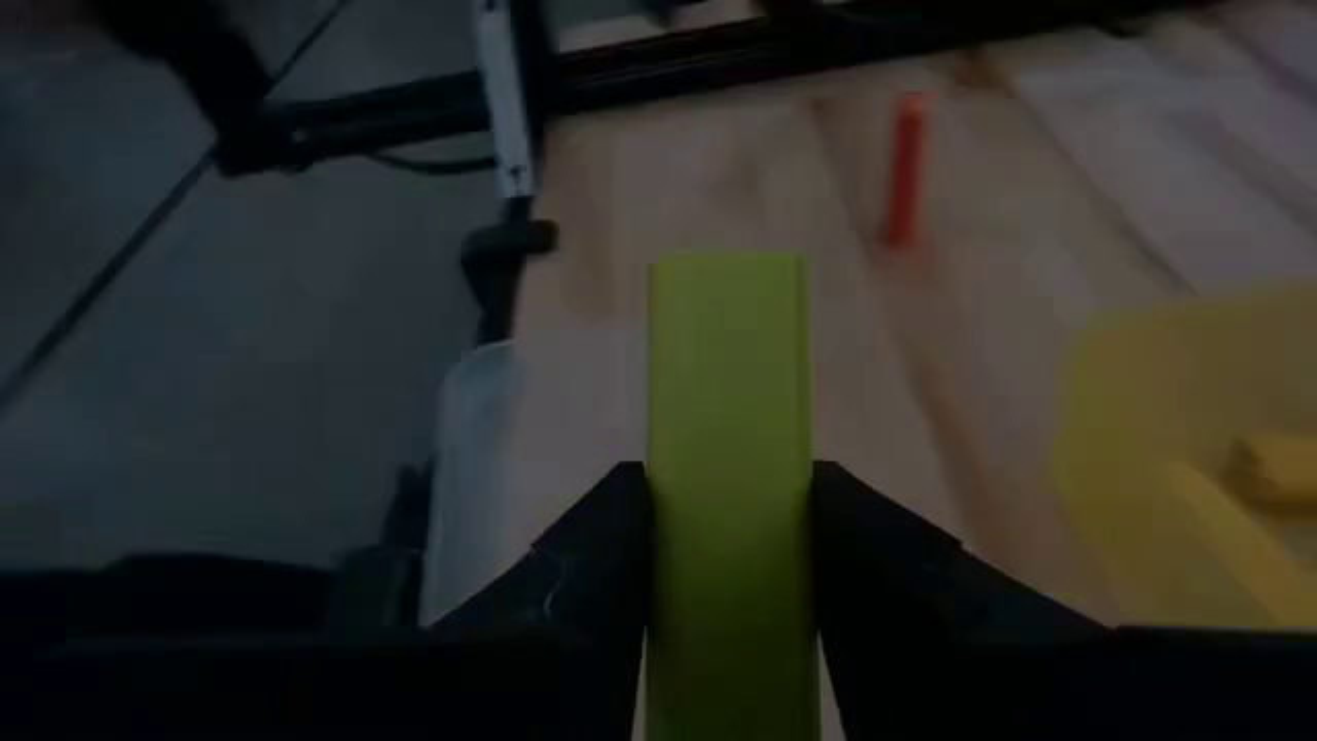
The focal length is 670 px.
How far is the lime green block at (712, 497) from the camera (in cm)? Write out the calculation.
Physical span ≈ 2.1 cm
Edges: (655, 497), (805, 497)
Span in the image = 805 - 655 = 150 px
Depth = focal length * physical span / span in the image = 670 * 2.1 / 150 = 9.4 cm
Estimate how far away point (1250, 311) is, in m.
0.22
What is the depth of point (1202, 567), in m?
0.21
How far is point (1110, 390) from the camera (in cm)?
22.3
